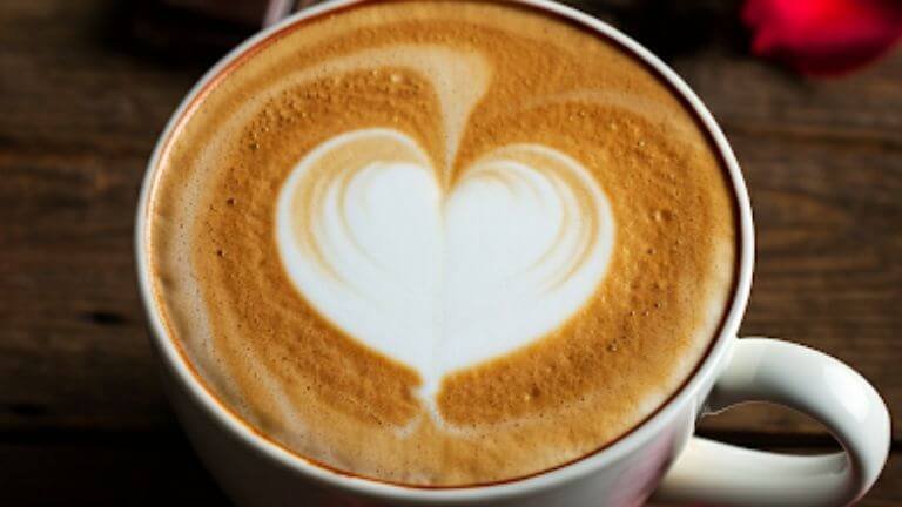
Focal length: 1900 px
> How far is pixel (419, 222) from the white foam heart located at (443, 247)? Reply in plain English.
Straight-line distance, pixel (419, 222) to the white foam heart located at (443, 247): 6 mm.
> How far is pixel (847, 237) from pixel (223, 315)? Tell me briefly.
Straight-line distance, pixel (847, 237) to pixel (223, 315): 145 mm.
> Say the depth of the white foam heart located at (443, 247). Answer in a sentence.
Relative to the camera, the white foam heart located at (443, 247) sits at a depth of 286 mm.
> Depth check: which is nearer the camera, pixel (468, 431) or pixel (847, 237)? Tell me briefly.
Depth-wise, of pixel (468, 431) and pixel (847, 237), the nearer is pixel (468, 431).
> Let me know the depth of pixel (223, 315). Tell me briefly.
Looking through the camera, pixel (223, 315) is about 278 mm away.
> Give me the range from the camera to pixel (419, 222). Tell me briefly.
Pixel (419, 222) is at a depth of 289 mm.
